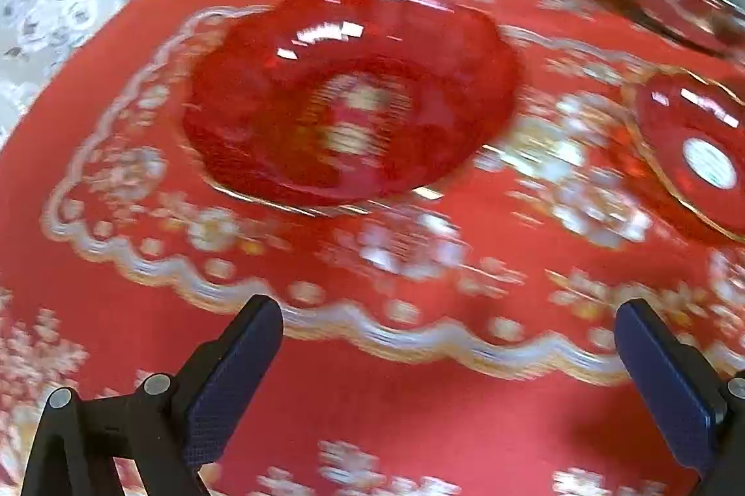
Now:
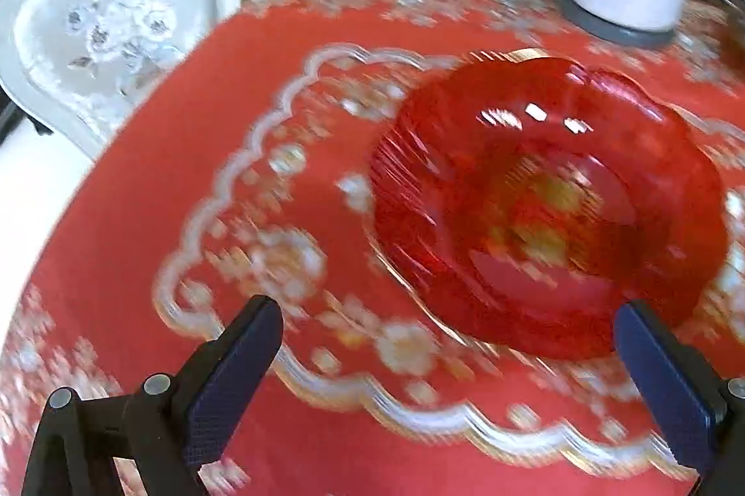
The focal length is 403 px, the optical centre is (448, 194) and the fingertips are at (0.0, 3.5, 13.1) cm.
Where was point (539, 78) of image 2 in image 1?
[349, 0]
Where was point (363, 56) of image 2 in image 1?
[231, 13]
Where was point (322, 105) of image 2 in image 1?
[189, 54]
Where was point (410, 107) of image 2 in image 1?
[226, 40]
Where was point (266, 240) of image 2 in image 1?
[127, 158]
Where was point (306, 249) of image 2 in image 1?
[153, 160]
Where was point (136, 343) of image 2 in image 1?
[26, 256]
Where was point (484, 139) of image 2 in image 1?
[297, 58]
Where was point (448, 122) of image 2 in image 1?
[262, 47]
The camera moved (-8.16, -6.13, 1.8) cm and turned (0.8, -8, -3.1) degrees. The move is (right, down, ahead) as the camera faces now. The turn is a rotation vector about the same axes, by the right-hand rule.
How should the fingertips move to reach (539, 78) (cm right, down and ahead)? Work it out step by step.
In image 1: (349, 0)
Lens distortion: too large to triangulate
Estimated depth: about 24.4 cm
Right of the camera: about 5.8 cm
Down from the camera: about -7.4 cm
From the fingertips = (right, down, depth) - fingertips = (5.8, -7.4, 24.4) - (0.0, 3.5, 13.1) = (5.8, -10.9, 11.3) cm
Between the fingers? no
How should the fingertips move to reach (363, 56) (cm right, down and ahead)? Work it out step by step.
In image 1: (231, 13)
Lens distortion: too large to triangulate
Estimated depth: about 33.4 cm
Right of the camera: about -7.5 cm
Down from the camera: about -12.1 cm
From the fingertips = (right, down, depth) - fingertips = (-7.5, -12.1, 33.4) - (0.0, 3.5, 13.1) = (-7.5, -15.6, 20.3) cm
Between the fingers? no
